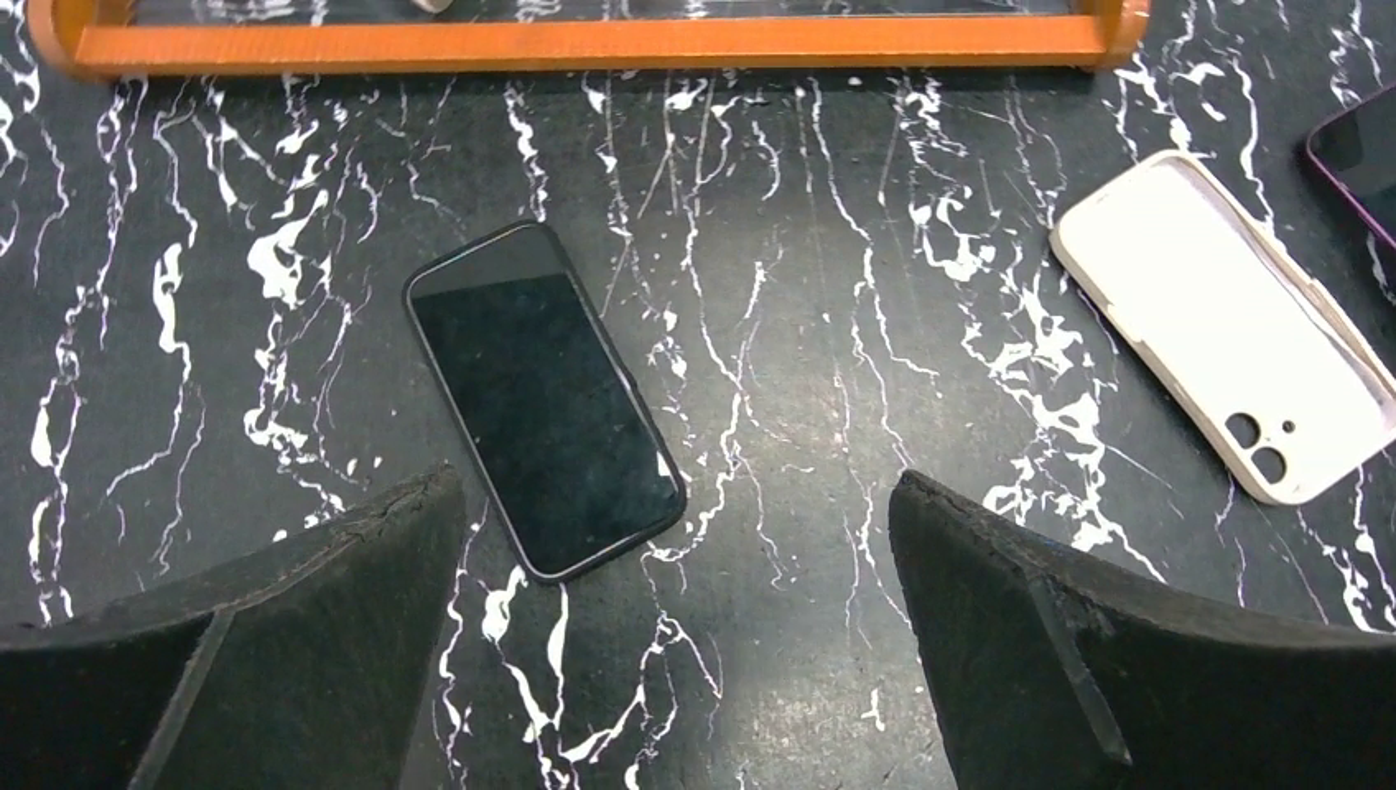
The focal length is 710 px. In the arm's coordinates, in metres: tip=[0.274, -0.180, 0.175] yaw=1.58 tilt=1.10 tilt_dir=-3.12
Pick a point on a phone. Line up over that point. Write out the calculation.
Phone: pixel (583, 481)
Going straight down, the gripper lands at: (686, 525)
Offset right in the picture ~ -0.043 m
Offset up in the picture ~ 0.017 m
Picture right, in the arm's axes = (cos(yaw), sin(yaw)) = (cos(1.58), sin(1.58)) = (-0.009, 1.000)
Picture up, in the arm's axes = (-sin(yaw), cos(yaw)) = (-1.000, -0.009)
Move = offset right * picture right + offset up * picture up = -0.043 * (-0.009, 1.000) + 0.017 * (-1.000, -0.009) = (-0.017, -0.043) m
New position = tip + move = (0.274, -0.180) + (-0.017, -0.043) = (0.257, -0.223) m
Length of the move = sqrt((-0.017)**2 + (-0.043)**2) = 0.046 m
Already lined up (within 0.02 m)? 0.046 >= 0.02, so no
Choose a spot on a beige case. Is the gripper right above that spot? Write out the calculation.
Beige case: pixel (1238, 329)
Going straight down, the gripper lands at: (686, 525)
Offset right in the picture ~ 0.238 m
Offset up in the picture ~ 0.083 m
Picture right, in the arm's axes = (cos(yaw), sin(yaw)) = (cos(1.58), sin(1.58)) = (-0.009, 1.000)
Picture up, in the arm's axes = (-sin(yaw), cos(yaw)) = (-1.000, -0.009)
Move = offset right * picture right + offset up * picture up = 0.238 * (-0.009, 1.000) + 0.083 * (-1.000, -0.009) = (-0.085, 0.237) m
New position = tip + move = (0.274, -0.180) + (-0.085, 0.237) = (0.189, 0.057) m
Length of the move = sqrt((-0.085)**2 + 0.237**2) = 0.252 m
Lined up (within 0.02 m)? 0.252 >= 0.02, so no
